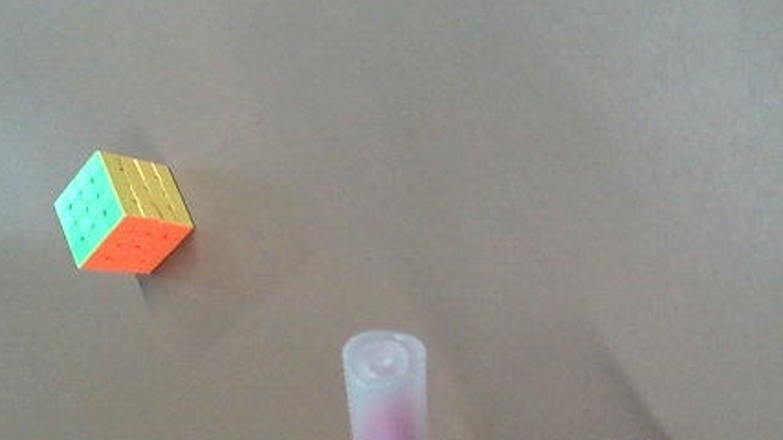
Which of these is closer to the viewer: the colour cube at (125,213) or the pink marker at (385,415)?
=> the pink marker
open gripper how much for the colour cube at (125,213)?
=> about 9.6 cm
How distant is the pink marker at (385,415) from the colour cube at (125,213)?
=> about 38.5 cm
